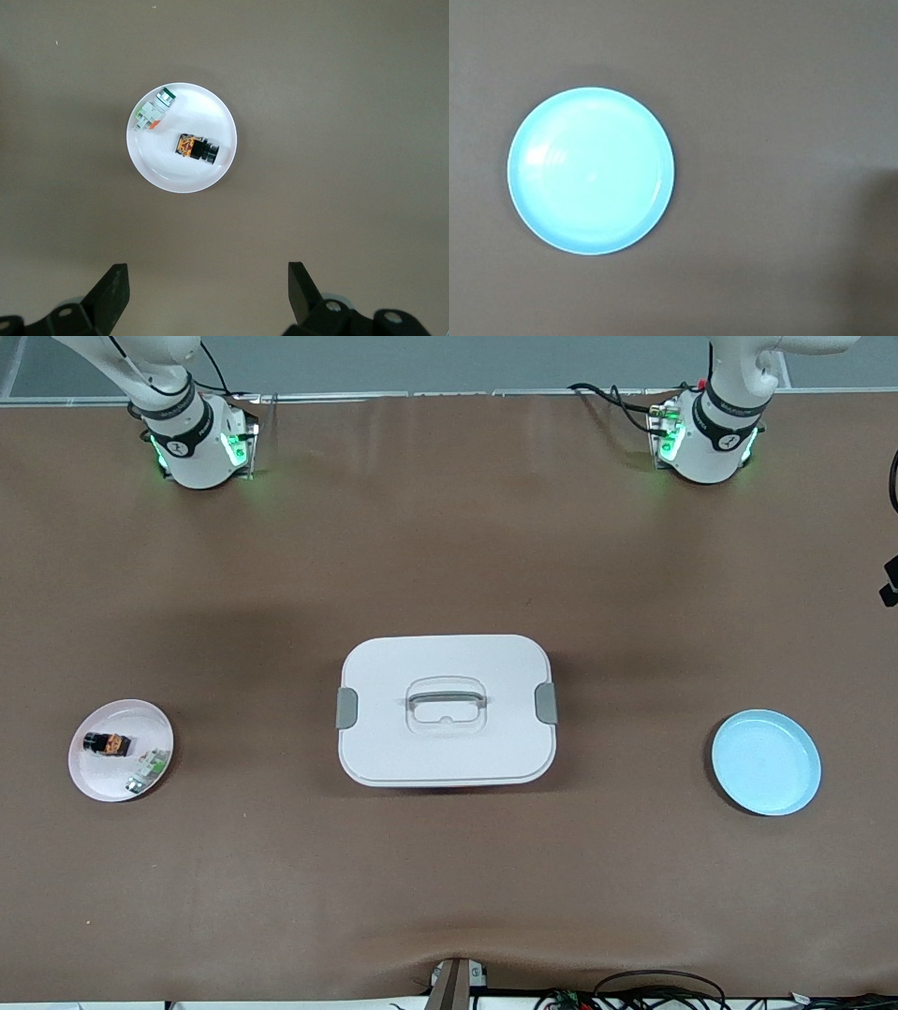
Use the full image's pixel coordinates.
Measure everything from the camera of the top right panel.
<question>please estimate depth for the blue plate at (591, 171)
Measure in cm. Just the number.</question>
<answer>58.7</answer>
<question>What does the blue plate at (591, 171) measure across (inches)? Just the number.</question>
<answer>7.3</answer>
